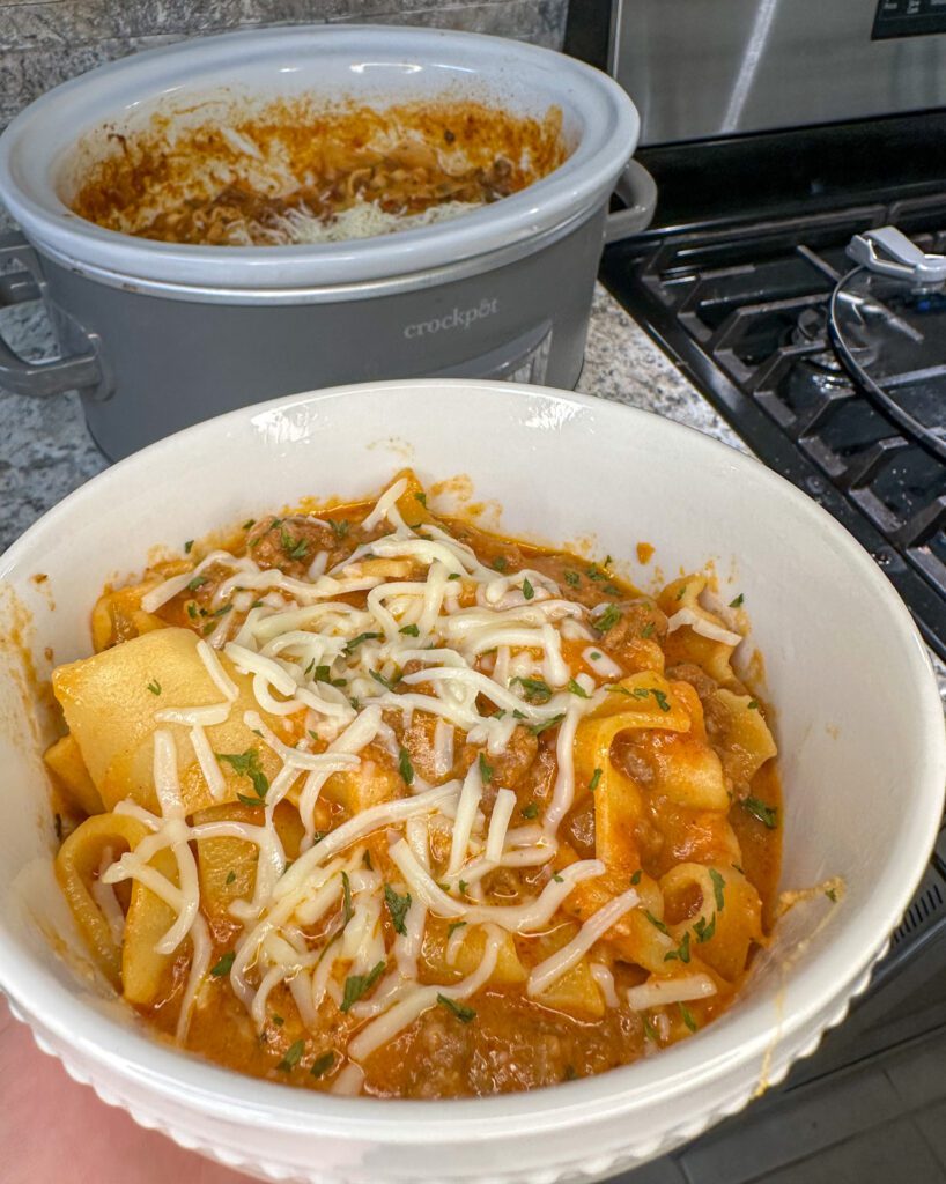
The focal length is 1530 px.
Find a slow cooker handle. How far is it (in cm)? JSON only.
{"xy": [635, 202], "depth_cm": 102.4}
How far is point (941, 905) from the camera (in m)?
0.793
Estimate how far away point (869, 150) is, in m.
1.313
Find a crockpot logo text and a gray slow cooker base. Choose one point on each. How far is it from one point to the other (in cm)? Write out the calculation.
Crockpot logo text: pixel (453, 318), depth ≈ 87.7 cm
Gray slow cooker base: pixel (319, 341), depth ≈ 85.1 cm
Difference in the image plane ≈ 7.6 cm
Depth difference = 87.7 - 85.1 = 2.6 cm
Distance = sqrt(difference in the image plane^2 + depth difference^2) = sqrt(7.6^2 + 2.6^2) = 8.0 cm
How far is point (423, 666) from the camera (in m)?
0.752
